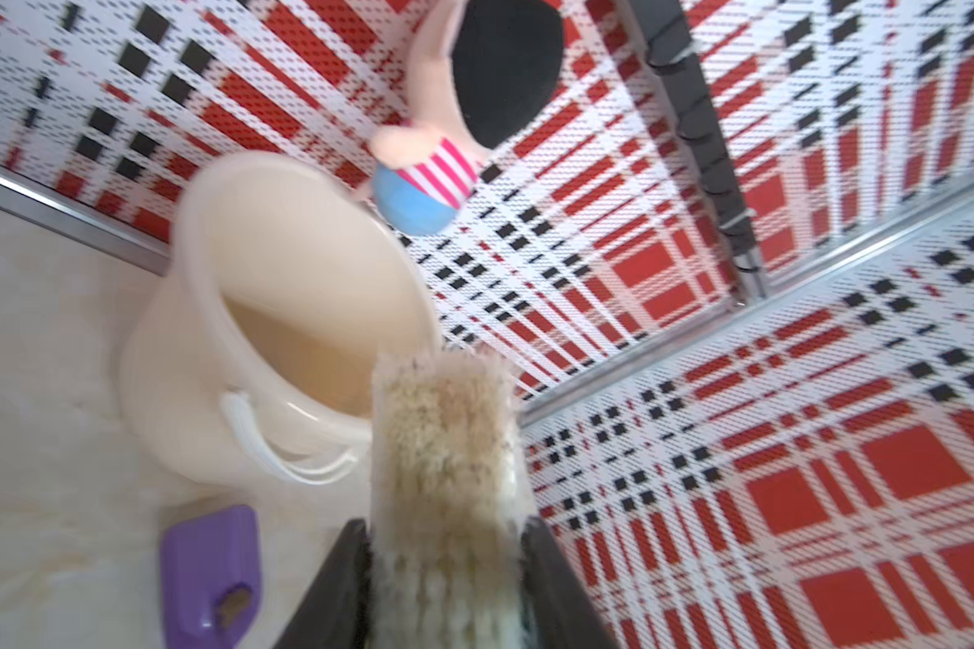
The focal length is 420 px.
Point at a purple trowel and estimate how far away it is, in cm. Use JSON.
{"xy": [212, 568], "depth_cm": 30.6}
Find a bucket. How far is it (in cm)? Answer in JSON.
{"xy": [150, 387], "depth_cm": 28.5}
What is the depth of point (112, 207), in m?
0.415
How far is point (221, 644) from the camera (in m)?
0.296
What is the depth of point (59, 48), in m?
0.311
